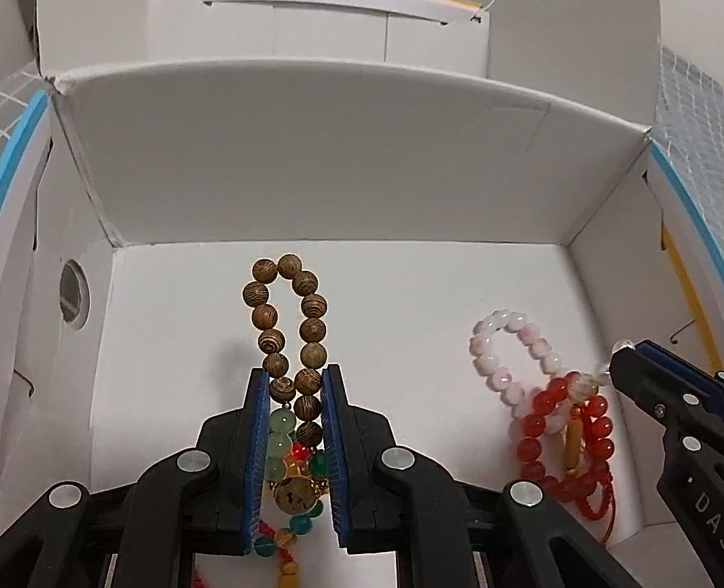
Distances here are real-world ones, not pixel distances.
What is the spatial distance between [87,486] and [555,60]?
0.440 metres

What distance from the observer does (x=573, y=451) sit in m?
0.208

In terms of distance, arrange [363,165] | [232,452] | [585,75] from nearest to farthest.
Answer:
[232,452], [363,165], [585,75]

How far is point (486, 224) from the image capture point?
0.876 ft

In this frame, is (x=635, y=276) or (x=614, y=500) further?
(x=635, y=276)

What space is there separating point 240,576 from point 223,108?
211mm

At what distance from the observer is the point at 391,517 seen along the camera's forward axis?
67 mm

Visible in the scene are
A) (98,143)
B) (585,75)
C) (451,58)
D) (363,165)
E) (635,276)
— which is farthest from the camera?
(451,58)

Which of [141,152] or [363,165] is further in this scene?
[363,165]

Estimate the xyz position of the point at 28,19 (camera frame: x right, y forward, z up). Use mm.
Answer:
(-597, 462, 525)

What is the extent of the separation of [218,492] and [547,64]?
15.14 inches

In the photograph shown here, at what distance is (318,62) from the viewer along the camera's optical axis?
0.499ft

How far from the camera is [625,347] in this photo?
152 mm

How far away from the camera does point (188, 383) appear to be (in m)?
0.195

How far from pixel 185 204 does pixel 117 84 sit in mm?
81

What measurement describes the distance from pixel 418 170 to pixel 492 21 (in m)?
0.297

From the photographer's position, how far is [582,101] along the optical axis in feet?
0.881

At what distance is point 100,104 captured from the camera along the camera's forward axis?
0.139 m

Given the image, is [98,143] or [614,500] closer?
[98,143]

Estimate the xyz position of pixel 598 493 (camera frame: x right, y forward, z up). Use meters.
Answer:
(0.152, 0.208, -0.121)

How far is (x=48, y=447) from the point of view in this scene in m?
0.124

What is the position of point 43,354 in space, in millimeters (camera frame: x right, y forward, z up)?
(-124, 129, -26)

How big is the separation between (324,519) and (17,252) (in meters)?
0.173
